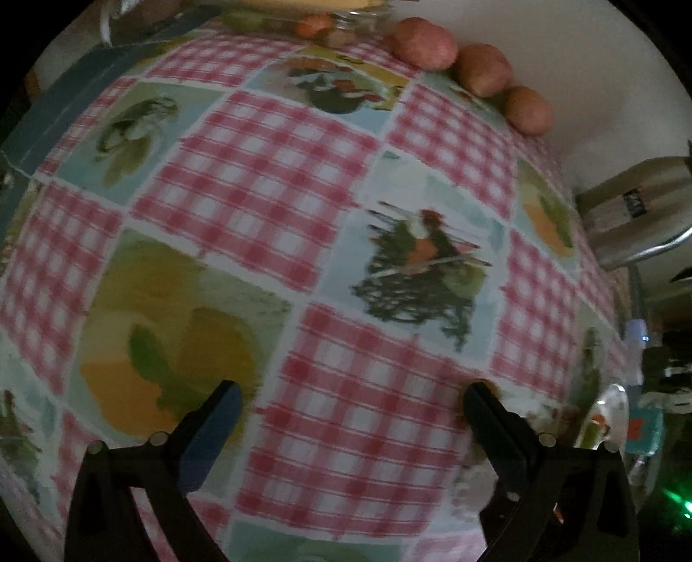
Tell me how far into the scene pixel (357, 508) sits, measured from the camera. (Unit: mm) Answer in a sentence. The camera sees pixel (357, 508) at a depth of 116 millimeters.
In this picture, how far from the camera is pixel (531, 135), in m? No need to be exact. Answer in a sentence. The estimated depth of pixel (531, 135) from the camera is 0.23 meters.
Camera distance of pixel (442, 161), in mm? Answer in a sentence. The range from the camera to pixel (442, 161) is 173 millimeters.
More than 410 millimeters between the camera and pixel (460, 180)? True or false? False
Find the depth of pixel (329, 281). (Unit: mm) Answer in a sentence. Pixel (329, 281) sits 135 millimeters from the camera.
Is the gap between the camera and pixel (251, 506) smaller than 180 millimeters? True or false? True
